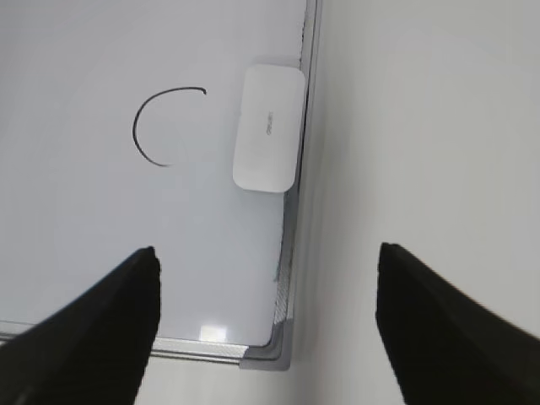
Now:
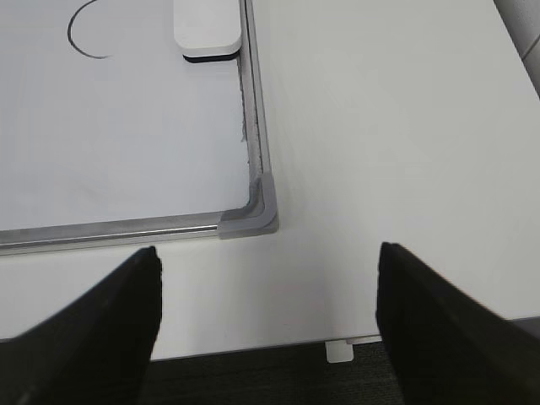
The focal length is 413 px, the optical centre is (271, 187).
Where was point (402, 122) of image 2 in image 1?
hidden
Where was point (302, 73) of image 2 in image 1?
[338, 214]
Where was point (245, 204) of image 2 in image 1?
[265, 343]
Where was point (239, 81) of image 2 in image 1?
[282, 218]
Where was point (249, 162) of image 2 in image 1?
[276, 304]
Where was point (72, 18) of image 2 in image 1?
[138, 111]
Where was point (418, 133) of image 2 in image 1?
hidden
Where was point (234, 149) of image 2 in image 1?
[266, 288]
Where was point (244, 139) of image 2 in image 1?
[276, 279]
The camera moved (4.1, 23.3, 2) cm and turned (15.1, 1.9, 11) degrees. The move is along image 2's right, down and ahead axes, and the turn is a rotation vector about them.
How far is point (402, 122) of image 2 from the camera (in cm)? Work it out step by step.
Same point in image 1: hidden, so can't triangulate
Depth by eye ≈ 36.6 cm
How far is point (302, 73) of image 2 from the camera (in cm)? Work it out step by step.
Same point in image 1: (338, 214)
Lens distortion: small
With the camera's turn undone = (338, 214) rotated by (-15.1, -1.9, -11) degrees = (342, 314)
Parallax in y = 314 - 73 = 241 px
Pixels from centre = 314 - 187 = 127 px
Depth = (focal length × move down - pixels from centre × move ahead) / parallax = (413 × 23.3 - 127 × 2) / 241 = (9622.9 - 254) / 241 = 9368.9 / 241 = 38.9 cm
